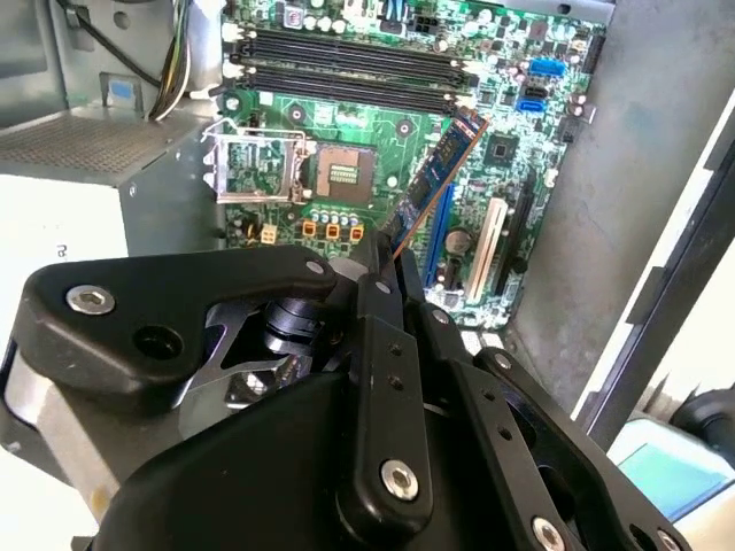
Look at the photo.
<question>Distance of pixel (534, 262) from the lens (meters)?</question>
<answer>0.371 meters</answer>
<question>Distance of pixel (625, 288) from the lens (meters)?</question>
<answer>0.258 meters</answer>
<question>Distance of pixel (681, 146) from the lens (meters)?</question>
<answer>0.224 meters</answer>
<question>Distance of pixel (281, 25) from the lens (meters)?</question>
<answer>0.284 meters</answer>
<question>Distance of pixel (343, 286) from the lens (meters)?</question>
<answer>0.122 meters</answer>
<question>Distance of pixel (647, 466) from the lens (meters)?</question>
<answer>0.476 meters</answer>
